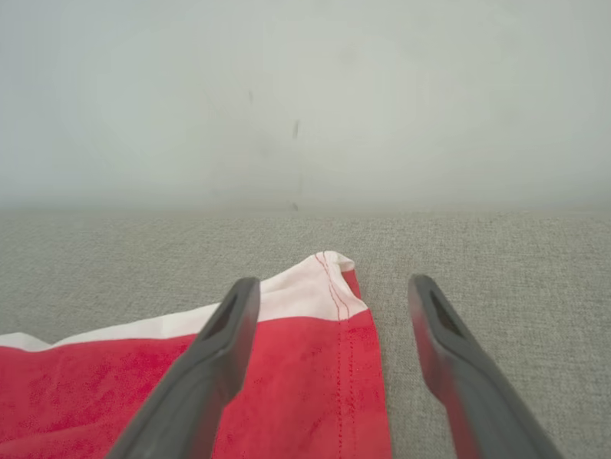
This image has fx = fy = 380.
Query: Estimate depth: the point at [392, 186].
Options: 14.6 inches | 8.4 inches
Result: 14.6 inches
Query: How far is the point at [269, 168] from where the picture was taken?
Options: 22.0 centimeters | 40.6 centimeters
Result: 40.6 centimeters
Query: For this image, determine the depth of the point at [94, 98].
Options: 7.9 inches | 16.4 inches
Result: 16.4 inches
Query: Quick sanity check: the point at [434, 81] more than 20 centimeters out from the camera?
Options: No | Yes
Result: Yes
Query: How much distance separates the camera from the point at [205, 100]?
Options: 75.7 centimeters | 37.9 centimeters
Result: 37.9 centimeters
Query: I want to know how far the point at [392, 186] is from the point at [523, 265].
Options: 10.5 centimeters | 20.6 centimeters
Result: 20.6 centimeters
